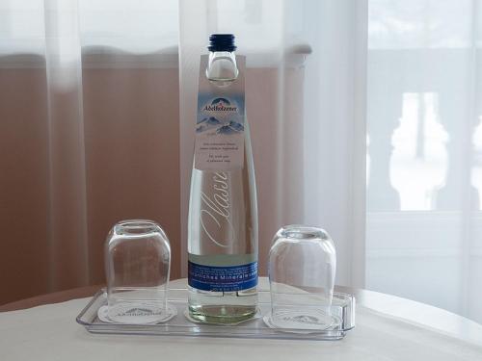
<question>Can you tell if the upside-down drinking glass at [302, 279] is more than 85 centimetres away from the camera? Reply YES or NO.</question>
<answer>YES</answer>
<question>Estimate how far the upside-down drinking glass at [302, 279] lies from the bottle label at [220, 121] in the physical scene.</question>
<answer>19 centimetres</answer>
<question>Give the depth of the bottle label at [220, 121] relative to the camera.</question>
<answer>106 centimetres</answer>
<question>What's the z-distance of the clear plastic tray from the camera?</question>
<answer>105 centimetres</answer>
<question>dist the clear plastic tray at [221, 329] to the spot at [315, 265]?</question>
<answer>13 centimetres</answer>
<question>The spot at [351, 309] is less than 50 centimetres from camera, true? Reply YES or NO.</question>
<answer>NO</answer>
<question>In three-dimensional space, how far apart are the spot at [172, 309] and the spot at [232, 193]?</question>
<answer>14 centimetres</answer>
<question>Guess how far the spot at [232, 193] is from the lens.</question>
<answer>110 centimetres</answer>
